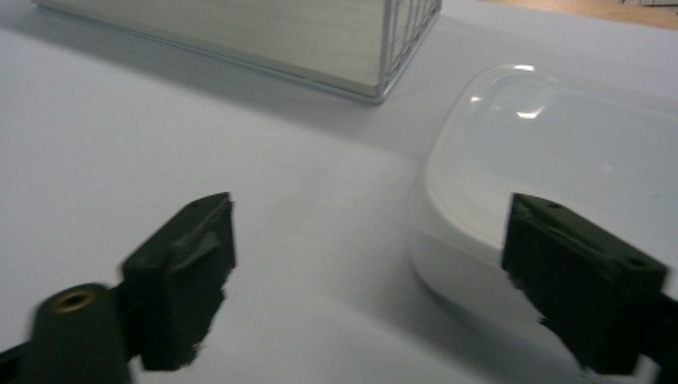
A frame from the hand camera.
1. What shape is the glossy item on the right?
A box shape with rounded corners
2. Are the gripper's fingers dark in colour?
Yes, they're black
3. Which object has the greater depth, the surface at (50, 306) or the spot at (560, 160)?
The spot at (560, 160).
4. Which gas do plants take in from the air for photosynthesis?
Carbon dioxide
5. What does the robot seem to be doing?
Reaching toward a white object
